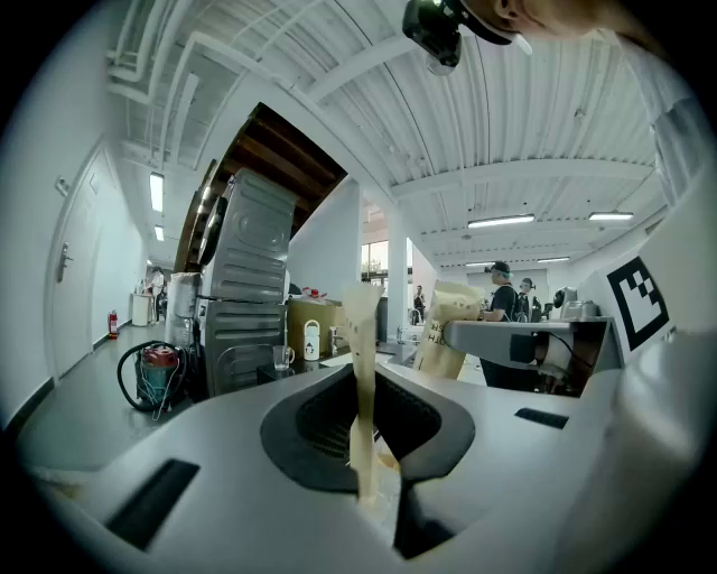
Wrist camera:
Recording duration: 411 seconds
If I'm looking through this camera, how far away is the point at <215, 250>? Answer in a sentence.
The estimated depth of the point at <215, 250> from the camera is 0.77 metres.
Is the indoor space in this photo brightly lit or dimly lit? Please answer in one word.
Bright
Which is further off, the point at <415, 265> or the point at <282, 357>? Answer in a sentence.
Of the point at <415, 265> and the point at <282, 357>, the more remote from the camera is the point at <415, 265>.
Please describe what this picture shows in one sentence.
A wide-angle view from a gripper shows a bright white indoor workspace with stacked grey appliances, a vacuum cleaner on the floor to the left, and people standing in the background.
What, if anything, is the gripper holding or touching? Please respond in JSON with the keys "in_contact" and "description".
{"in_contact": true, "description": "a thin, pale beige item that resembles packaging, seen upright at the centre"}
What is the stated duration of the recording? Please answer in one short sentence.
The stated duration of the recording is 411 seconds.
Is it the point at <399, 321> or the point at <322, 302> that's farther from the camera? Answer in a sentence.
Given the point at <399, 321> and the point at <322, 302>, the farther one from the lens is the point at <399, 321>.
